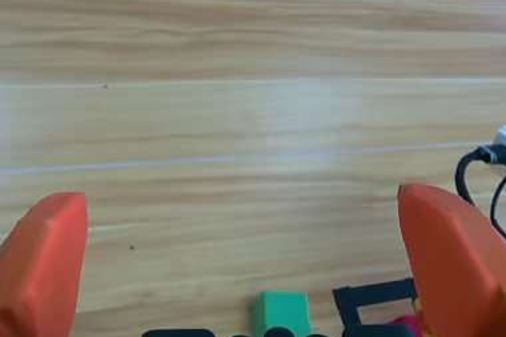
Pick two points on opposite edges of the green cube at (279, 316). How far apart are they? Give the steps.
Physical size: about 5.1 cm
Edges: (251, 317), (309, 315)
Size in pixels = sqrt((309 - 251)^2 + (317 - 315)^2) = 58 px
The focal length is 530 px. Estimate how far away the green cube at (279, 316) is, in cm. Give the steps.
Distance from the camera = focal length * physical size / size in pixels = 530 * 5.1 / 58 = 46.6 cm
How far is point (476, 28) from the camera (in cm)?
75.2
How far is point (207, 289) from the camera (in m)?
0.485
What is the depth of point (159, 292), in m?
0.474
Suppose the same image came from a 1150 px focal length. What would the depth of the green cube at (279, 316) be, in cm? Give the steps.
Distance from the camera = focal length * physical size / size in pixels = 1150 * 5.1 / 58 = 101.1 cm
